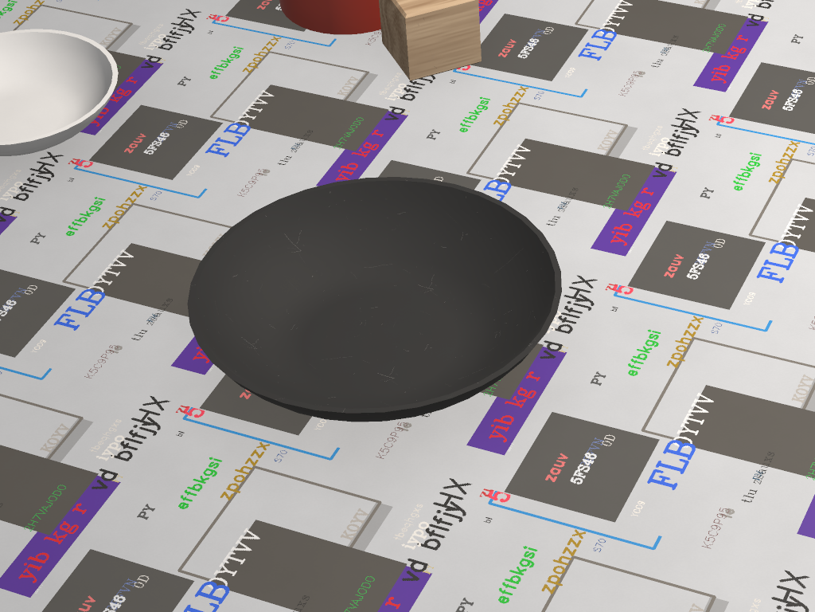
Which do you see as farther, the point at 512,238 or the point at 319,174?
the point at 319,174

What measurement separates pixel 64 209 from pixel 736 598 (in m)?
0.43

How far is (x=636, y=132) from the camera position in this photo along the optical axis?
3.859ft

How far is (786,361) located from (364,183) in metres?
0.23

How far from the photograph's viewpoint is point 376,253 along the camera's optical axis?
109.2cm

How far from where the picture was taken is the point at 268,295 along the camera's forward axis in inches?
42.13

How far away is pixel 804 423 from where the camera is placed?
0.99 metres

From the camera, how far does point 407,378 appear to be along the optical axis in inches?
40.50

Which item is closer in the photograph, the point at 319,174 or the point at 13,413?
the point at 13,413

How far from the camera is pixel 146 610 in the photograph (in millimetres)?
931

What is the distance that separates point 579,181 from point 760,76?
136 millimetres

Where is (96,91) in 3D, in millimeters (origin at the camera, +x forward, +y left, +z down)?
(1218, 171, -118)

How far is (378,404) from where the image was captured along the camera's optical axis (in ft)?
3.33

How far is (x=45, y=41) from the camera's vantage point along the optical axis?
4.081ft

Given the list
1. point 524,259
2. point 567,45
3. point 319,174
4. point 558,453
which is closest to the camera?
point 558,453

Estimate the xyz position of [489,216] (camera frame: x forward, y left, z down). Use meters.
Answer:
(1.076, -0.040, -0.043)

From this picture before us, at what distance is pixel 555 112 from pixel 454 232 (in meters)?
0.14
